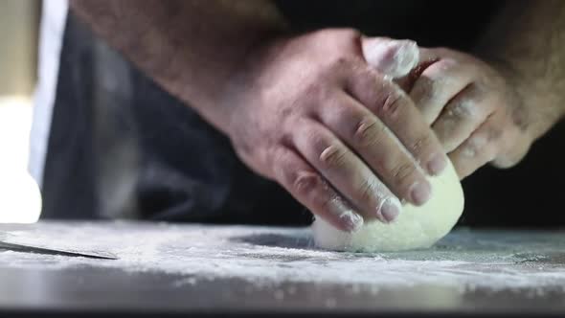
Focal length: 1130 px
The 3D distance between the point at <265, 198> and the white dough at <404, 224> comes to 0.33 m.
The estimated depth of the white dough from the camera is 0.87 m.
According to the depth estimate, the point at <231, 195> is 1.17 m from the camera.
